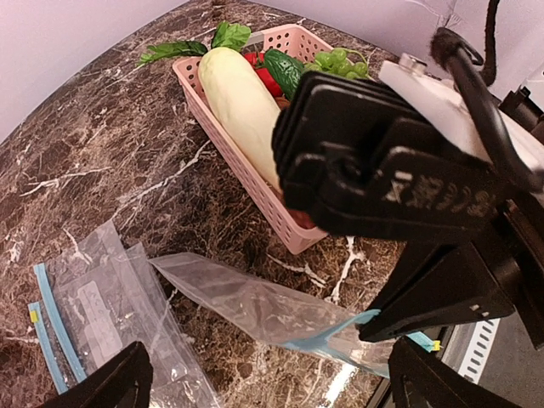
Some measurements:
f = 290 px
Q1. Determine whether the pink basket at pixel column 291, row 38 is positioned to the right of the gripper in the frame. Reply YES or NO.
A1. YES

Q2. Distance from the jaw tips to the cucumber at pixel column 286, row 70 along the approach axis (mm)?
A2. 254 mm forward.

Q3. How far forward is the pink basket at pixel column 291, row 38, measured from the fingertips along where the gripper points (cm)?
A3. Something like 41.4 cm.

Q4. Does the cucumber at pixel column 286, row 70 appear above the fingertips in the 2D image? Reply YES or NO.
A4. YES.

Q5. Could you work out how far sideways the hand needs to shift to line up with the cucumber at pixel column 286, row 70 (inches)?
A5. It's 0.7 in right.

